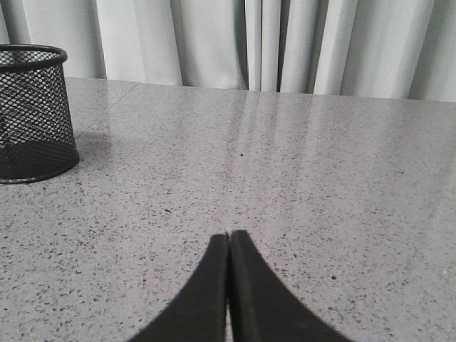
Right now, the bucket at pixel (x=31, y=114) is 9 inches from the gripper tips.
